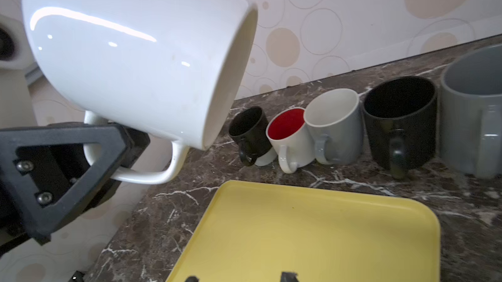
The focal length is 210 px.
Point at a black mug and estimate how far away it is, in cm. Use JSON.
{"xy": [399, 104], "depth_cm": 30.5}
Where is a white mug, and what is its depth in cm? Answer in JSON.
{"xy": [142, 49], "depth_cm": 8.7}
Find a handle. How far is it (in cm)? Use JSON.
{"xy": [486, 143], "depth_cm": 19.1}
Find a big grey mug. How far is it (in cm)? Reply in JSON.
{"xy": [482, 101], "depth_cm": 19.7}
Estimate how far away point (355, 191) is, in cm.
32.5
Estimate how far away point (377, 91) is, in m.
0.30
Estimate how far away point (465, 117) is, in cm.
21.6
